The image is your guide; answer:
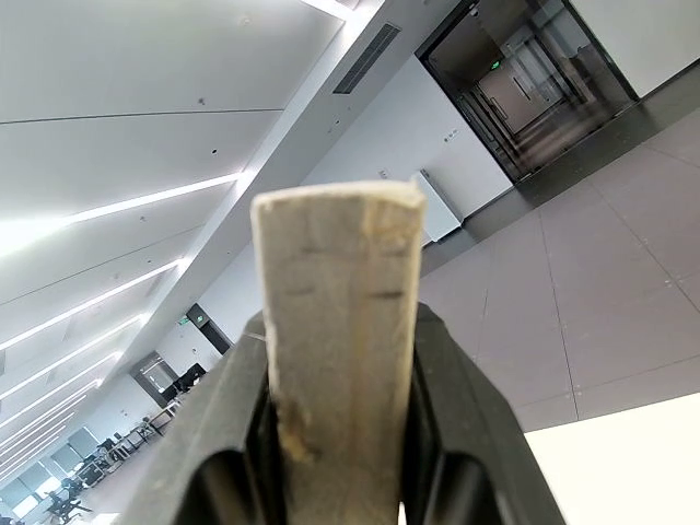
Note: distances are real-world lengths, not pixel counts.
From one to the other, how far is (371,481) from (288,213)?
5.4cm

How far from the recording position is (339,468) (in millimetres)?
64

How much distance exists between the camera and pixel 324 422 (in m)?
0.06

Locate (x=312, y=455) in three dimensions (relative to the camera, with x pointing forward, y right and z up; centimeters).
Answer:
(6.3, -0.7, -3.3)

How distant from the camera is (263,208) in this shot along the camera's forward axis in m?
0.06

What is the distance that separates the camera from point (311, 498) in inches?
2.61

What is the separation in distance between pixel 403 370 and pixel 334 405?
0.047 feet

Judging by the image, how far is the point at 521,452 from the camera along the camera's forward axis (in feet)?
0.18

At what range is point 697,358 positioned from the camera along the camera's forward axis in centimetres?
108.0

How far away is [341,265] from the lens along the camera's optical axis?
0.188 feet

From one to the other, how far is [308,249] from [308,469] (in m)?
0.04

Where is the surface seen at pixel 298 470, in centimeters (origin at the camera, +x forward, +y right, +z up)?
(6.4, -1.0, -3.7)

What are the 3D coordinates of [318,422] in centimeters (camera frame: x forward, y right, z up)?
(6.2, -0.5, -2.6)

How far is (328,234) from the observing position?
5.6 cm

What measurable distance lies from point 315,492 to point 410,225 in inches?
2.16

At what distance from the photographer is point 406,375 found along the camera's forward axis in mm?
61
